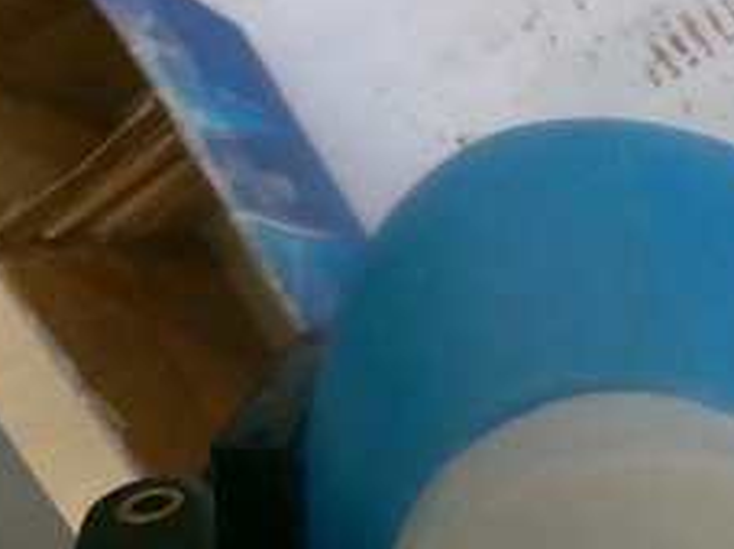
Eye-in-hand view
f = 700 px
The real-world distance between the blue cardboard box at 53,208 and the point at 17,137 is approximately 7 centimeters.
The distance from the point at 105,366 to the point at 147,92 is 21 centimeters.
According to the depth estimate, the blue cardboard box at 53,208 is 33 centimeters from the camera.
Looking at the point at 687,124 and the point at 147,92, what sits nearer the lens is the point at 687,124.
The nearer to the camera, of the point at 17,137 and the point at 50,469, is the point at 17,137.
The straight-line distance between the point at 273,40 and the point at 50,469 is 34 centimeters.
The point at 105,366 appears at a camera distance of 33 centimeters.
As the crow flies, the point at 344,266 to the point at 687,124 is 21 centimeters.
